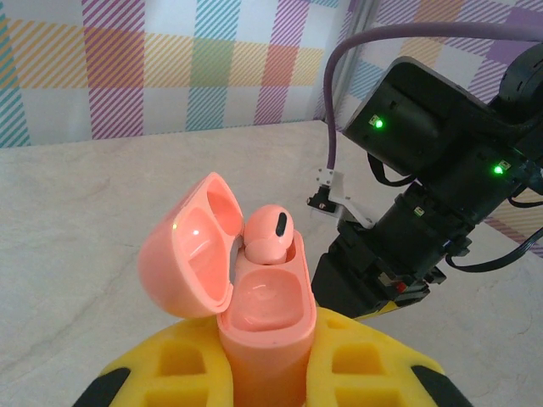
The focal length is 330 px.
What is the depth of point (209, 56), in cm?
61.3
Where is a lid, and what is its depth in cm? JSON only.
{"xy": [183, 262], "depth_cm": 6.1}
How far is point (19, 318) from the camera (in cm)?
28.2
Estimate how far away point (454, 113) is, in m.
0.217
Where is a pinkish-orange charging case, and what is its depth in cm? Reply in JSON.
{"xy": [266, 313], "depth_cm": 7.3}
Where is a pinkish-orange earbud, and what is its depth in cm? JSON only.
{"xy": [268, 235], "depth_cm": 9.3}
